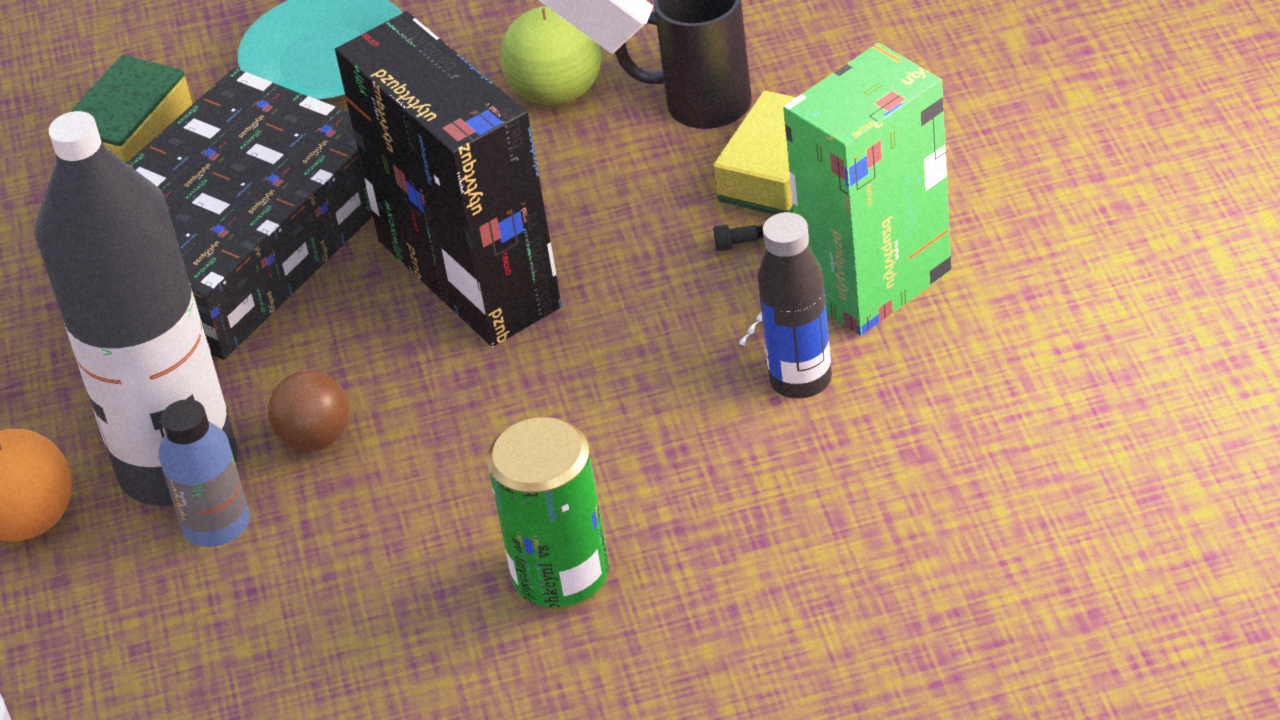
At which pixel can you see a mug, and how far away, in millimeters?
(699, 61), 2307 millimeters

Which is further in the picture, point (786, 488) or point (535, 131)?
point (535, 131)

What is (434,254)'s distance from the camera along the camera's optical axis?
7.250 feet

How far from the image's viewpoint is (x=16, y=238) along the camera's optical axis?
235.1cm

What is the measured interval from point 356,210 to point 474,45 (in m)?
0.23

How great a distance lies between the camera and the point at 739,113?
7.729 feet

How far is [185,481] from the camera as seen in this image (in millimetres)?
2050

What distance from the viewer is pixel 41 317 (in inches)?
89.87

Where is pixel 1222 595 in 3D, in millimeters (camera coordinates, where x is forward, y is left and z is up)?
(1966, -377, -152)

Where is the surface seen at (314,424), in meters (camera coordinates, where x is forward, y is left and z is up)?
(2.113, 0.226, -0.045)

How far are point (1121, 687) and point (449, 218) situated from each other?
581 mm

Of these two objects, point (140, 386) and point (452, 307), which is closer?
point (140, 386)

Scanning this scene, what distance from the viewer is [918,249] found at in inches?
85.34

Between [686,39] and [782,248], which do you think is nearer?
[782,248]

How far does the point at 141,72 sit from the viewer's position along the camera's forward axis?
7.949 ft

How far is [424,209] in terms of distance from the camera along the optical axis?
7.152 feet

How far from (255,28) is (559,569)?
688mm

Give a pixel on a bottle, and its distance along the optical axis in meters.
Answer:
(124, 303), 1.993 meters

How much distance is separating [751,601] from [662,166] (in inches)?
17.67
